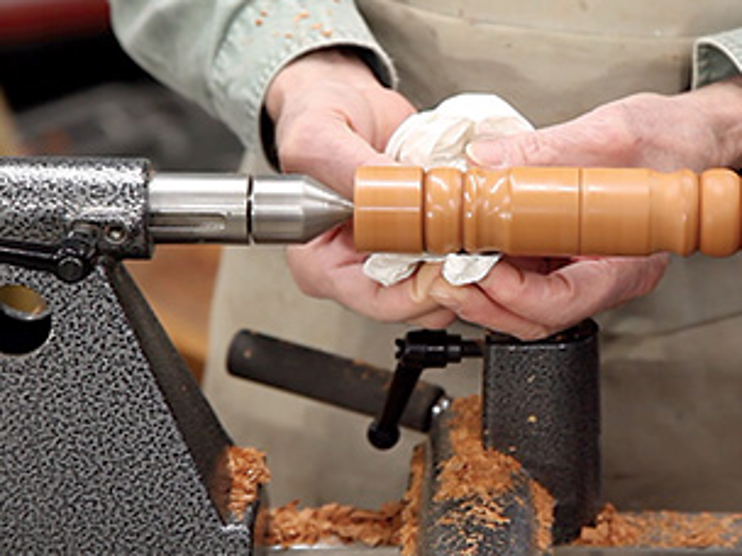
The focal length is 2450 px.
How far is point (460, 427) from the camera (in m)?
1.322
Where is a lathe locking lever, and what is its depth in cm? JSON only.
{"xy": [411, 374], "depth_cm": 131.6}
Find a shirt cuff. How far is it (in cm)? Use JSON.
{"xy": [281, 45], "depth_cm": 145.9}
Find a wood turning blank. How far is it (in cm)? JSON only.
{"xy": [589, 210], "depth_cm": 118.7}
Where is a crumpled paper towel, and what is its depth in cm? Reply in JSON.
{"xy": [447, 152], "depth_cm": 130.6}
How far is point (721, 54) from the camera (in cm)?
145.4
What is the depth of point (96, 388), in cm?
119.7
